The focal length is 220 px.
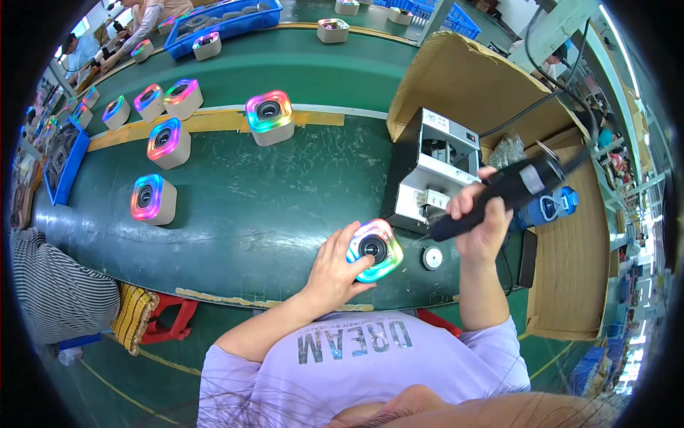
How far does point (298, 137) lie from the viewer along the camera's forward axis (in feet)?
1.432

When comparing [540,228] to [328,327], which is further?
[540,228]

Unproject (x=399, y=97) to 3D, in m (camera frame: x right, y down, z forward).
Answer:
(0.098, -0.225, 0.350)

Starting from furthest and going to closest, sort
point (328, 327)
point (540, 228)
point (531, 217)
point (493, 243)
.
point (540, 228)
point (531, 217)
point (328, 327)
point (493, 243)

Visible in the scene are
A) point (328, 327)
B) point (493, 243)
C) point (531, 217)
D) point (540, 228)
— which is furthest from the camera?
point (540, 228)

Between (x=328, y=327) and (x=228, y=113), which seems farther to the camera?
(x=228, y=113)

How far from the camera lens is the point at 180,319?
0.749 metres

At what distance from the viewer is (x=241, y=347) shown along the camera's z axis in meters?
0.281

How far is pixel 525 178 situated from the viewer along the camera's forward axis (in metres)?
0.148

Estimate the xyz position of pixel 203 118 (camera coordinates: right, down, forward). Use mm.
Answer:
(-347, -248, 409)

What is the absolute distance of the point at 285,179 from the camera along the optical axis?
414 mm

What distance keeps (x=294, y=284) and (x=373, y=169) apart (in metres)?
0.276

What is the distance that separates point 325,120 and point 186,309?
3.333 feet

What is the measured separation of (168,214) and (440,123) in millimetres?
555

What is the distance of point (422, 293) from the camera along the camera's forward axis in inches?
16.13

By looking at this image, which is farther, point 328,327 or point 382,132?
point 382,132

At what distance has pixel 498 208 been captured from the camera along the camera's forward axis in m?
0.175

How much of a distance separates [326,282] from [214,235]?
0.240m

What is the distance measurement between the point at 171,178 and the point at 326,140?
1.190 feet

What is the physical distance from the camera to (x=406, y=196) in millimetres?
356

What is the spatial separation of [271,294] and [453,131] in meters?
0.431

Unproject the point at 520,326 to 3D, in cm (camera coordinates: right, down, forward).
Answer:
(51.6, 31.4, 43.6)

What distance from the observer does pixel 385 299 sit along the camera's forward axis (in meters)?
0.398
